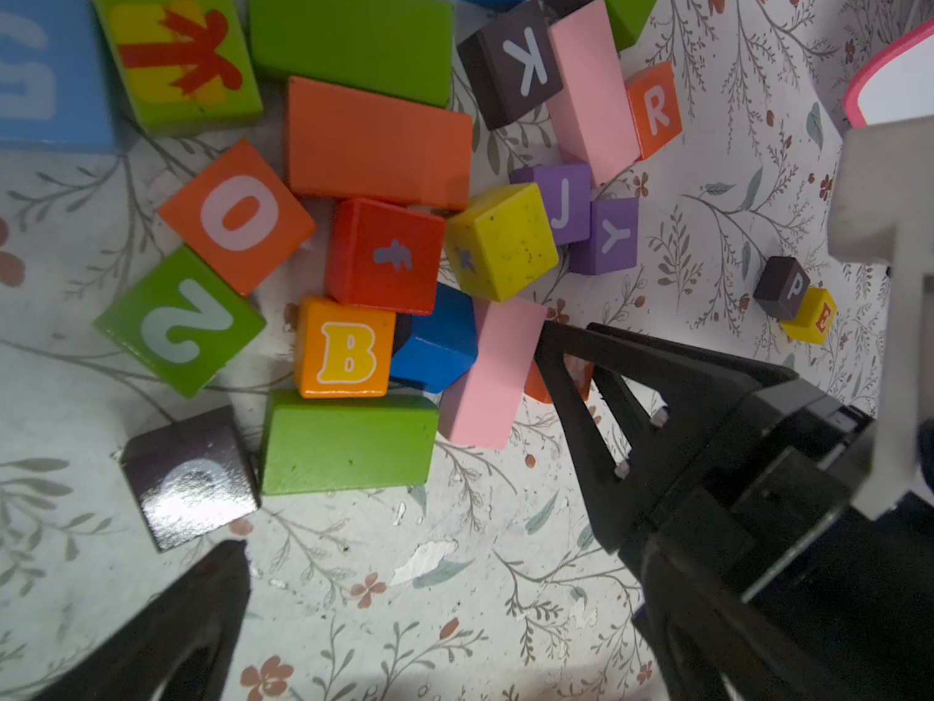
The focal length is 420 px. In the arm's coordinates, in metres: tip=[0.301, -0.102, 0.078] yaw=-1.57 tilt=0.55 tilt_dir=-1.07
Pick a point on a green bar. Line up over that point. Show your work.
Green bar: pixel (346, 451)
Where the gripper would land: (376, 445)
Error right in the picture ~ -0.010 m
Error up in the picture ~ 0.000 m
Picture right, in the arm's axes = (cos(yaw), sin(yaw)) = (cos(-1.57), sin(-1.57)) = (0.001, -1.000)
Picture up, in the arm's axes = (-sin(yaw), cos(yaw)) = (1.000, 0.001)
Move = error right * picture right + error up * picture up = -0.010 * (0.001, -1.000) + 0.000 * (1.000, 0.001) = (0.000, 0.010) m
Target = tip + move = (0.301, -0.102) + (0.000, 0.010) = (0.301, -0.092) m
Length of the move = sqrt(0.000**2 + 0.010**2) = 0.010 m
Lined up before the move (within 0.02 m)? 0.010 < 0.02, so yes
